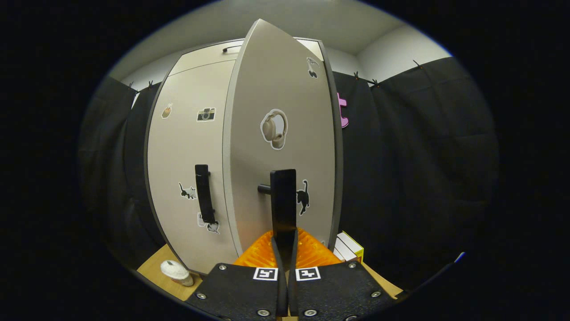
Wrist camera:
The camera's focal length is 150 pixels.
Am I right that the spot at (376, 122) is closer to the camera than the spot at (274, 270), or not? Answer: No.
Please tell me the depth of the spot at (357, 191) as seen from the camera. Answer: Depth: 0.671 meters.
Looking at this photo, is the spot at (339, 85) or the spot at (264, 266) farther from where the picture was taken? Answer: The spot at (339, 85) is further.
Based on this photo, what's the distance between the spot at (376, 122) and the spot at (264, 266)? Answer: It comes to 0.908 meters.
